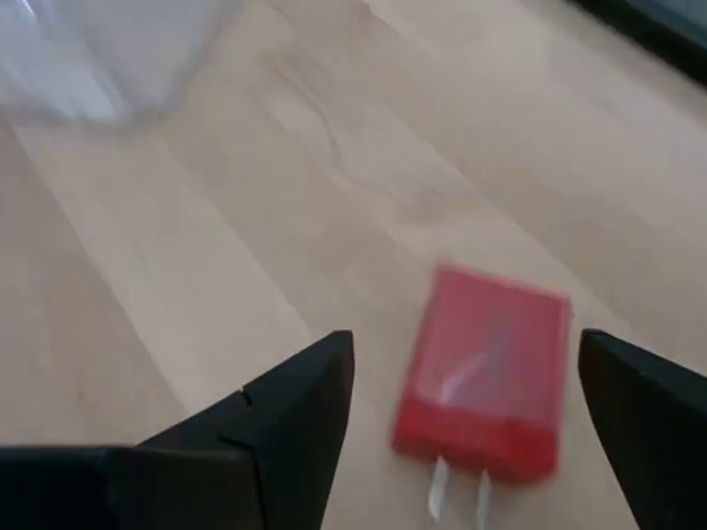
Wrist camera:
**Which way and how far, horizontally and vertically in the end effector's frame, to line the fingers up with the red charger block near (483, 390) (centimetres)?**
Shift 0.8 cm to the right and 2.4 cm down.

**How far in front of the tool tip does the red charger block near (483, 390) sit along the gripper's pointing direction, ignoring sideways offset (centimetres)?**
Close to 1.8 cm.

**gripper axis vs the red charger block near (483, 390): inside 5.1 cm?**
Yes.

